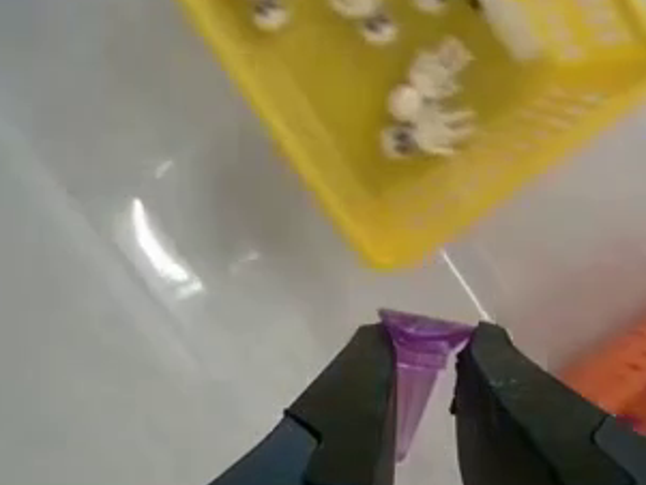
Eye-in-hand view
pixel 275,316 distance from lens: 0.27 m
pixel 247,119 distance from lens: 0.26 m
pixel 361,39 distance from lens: 0.25 m
